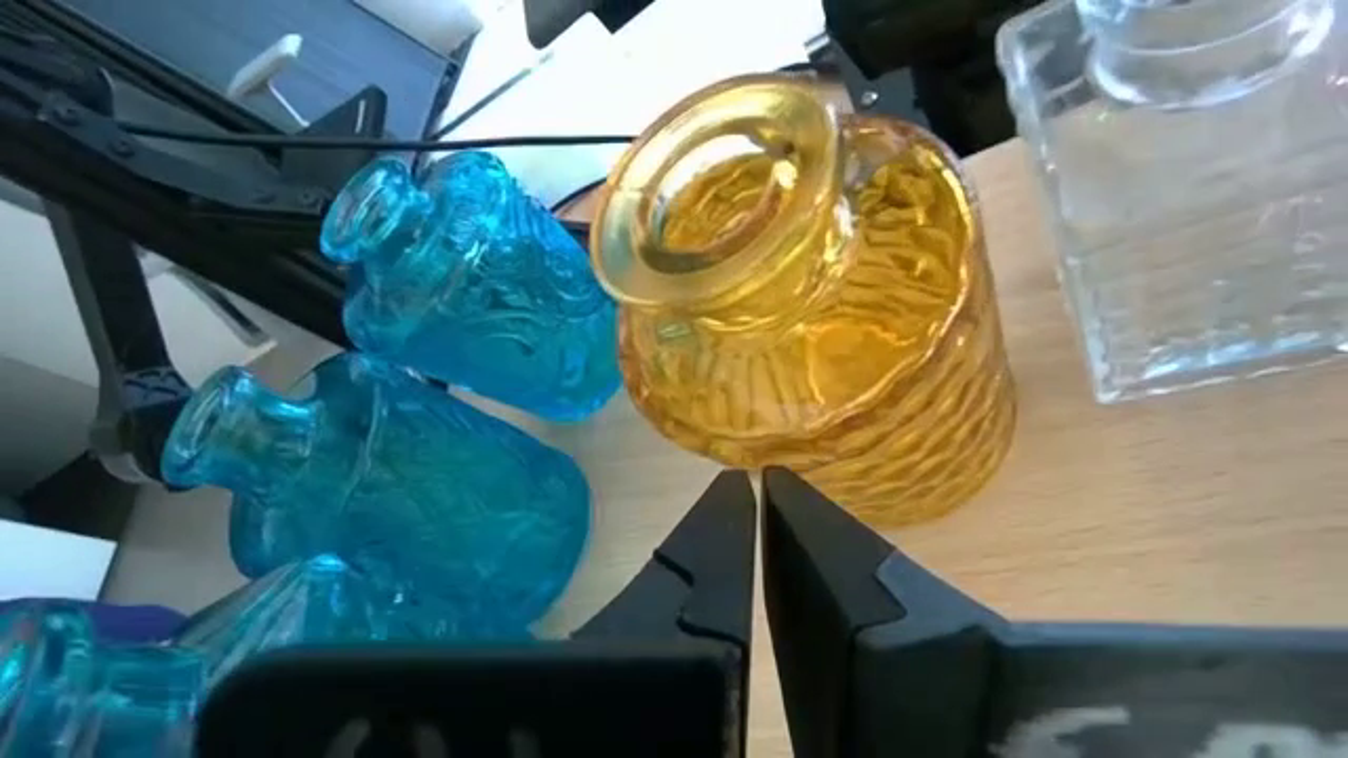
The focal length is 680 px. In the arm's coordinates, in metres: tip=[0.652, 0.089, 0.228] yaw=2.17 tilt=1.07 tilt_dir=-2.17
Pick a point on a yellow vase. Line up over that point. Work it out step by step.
Yellow vase: pixel (845, 483)
Going straight down, the gripper lands at: (908, 605)
Gap right in the image: about 0.003 m
Gap up in the image: about 0.015 m
Image right, in the arm's axes = (cos(yaw), sin(yaw)) = (cos(2.17), sin(2.17)) = (-0.564, 0.826)
Image up, in the arm's axes = (-sin(yaw), cos(yaw)) = (-0.826, -0.564)
Move = gap right * image right + gap up * image up = 0.003 * (-0.564, 0.826) + 0.015 * (-0.826, -0.564) = (-0.014, -0.006) m
Goal = tip + move = (0.652, 0.089) + (-0.014, -0.006) = (0.638, 0.083) m
Distance to move = sqrt((-0.014)^2 + (-0.006)^2) = 0.015 m
Already lined up (within 0.02 m)? 0.015 < 0.02, so yes
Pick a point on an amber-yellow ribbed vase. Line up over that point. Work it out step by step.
Amber-yellow ribbed vase: pixel (811, 316)
Going straight down, the gripper lands at: (908, 605)
Gap right in the image: about 0.013 m, after correcting for the viewing angle (in raw pixels, the point is left of the landing spot)
Gap up in the image: about 0.031 m
Image right, in the arm's axes = (cos(yaw), sin(yaw)) = (cos(2.17), sin(2.17)) = (-0.564, 0.826)
Image up, in the arm's axes = (-sin(yaw), cos(yaw)) = (-0.826, -0.564)
Move = gap right * image right + gap up * image up = 0.013 * (-0.564, 0.826) + 0.031 * (-0.826, -0.564) = (-0.033, -0.007) m
Goal = tip + move = (0.652, 0.089) + (-0.033, -0.007) = (0.619, 0.082) m
Distance to move = sqrt((-0.033)^2 + (-0.007)^2) = 0.034 m
Already lined up (within 0.02 m)? 0.034 >= 0.02, so no
